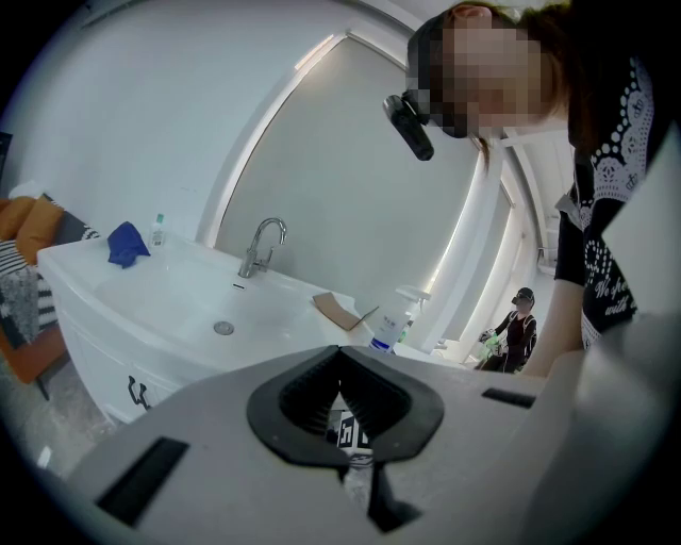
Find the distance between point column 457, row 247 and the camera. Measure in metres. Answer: 1.211 metres
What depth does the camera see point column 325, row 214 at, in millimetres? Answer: 856 millimetres
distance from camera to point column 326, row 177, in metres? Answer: 0.804 metres
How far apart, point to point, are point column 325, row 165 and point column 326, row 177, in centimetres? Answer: 6.6 centimetres
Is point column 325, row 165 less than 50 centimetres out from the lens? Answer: no
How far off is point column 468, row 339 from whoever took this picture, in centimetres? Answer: 166.3 centimetres
